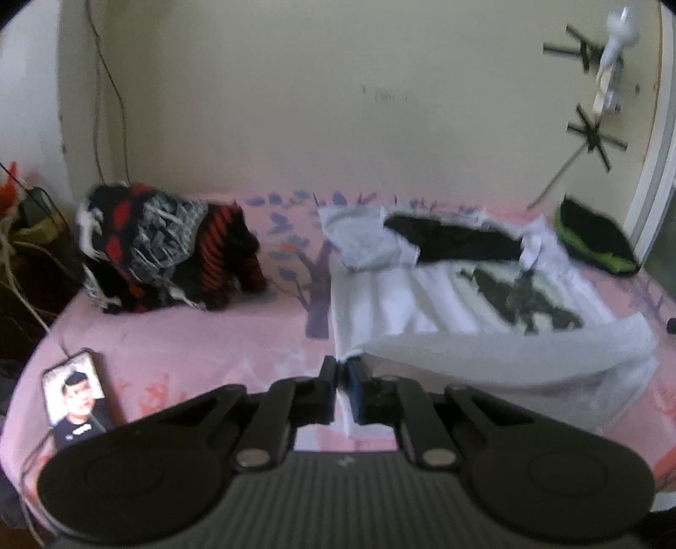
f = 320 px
Q1. Find the distance between pixel (522, 114) and the camera. No need to be exact.
A1. 467 mm.

Q2. Find the distance between pixel (404, 48) and the camera. No need to be exact.
A2. 410 mm.

Q3. Find the distance between pixel (480, 411) and the camera. No need to be exact.
A3. 76 mm.

Q4. Find the distance between pixel (523, 175) and the camera. No need to be exact.
A4. 547 mm.

Q5. Find the distance between pixel (145, 140) and the camera. No need to be exact.
A5. 490 mm.

